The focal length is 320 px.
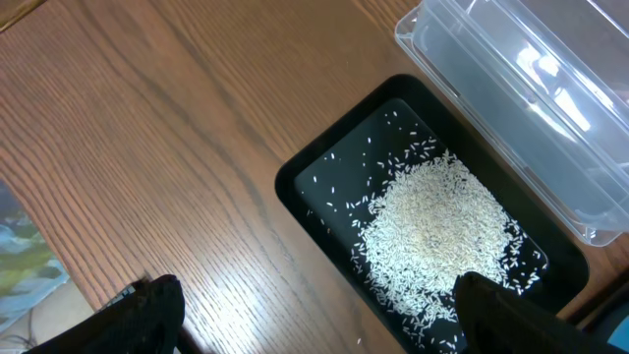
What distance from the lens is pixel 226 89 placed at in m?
0.370

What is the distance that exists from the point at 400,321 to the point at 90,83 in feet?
1.454

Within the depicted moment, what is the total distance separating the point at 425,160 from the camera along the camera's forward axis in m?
0.349

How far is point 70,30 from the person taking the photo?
38.7 cm

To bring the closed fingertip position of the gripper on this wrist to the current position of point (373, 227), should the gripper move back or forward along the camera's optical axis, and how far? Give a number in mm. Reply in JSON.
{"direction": "forward", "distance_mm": 246}

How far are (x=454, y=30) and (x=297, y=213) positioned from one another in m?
0.240

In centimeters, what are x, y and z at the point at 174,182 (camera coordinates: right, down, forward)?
(-16.0, 0.5, 35.6)

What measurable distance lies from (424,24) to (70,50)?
416 millimetres

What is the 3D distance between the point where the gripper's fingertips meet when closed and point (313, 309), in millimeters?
259

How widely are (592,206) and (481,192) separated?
0.102 meters

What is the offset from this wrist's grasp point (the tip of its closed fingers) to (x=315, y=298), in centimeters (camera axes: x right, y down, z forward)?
(-0.1, 9.3, 23.9)

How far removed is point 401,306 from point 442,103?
22.5 cm

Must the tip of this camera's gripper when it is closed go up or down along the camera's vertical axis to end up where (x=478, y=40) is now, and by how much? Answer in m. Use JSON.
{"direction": "up", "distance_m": 0.156}

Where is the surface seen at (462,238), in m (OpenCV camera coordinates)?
(0.153, 0.064, 0.337)

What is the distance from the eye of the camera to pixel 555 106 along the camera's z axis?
28.2 centimetres

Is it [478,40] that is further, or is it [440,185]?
[440,185]

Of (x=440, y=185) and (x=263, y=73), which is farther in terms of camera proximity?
(x=263, y=73)

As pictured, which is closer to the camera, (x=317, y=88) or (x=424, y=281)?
(x=424, y=281)

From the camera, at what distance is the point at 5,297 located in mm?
697

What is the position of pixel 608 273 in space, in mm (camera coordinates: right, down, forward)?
(307, 101, 333)

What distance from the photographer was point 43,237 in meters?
0.350

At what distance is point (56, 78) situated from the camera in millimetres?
378

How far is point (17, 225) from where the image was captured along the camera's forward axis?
0.576 metres

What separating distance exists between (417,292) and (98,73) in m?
0.441

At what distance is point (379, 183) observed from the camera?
34.7 centimetres
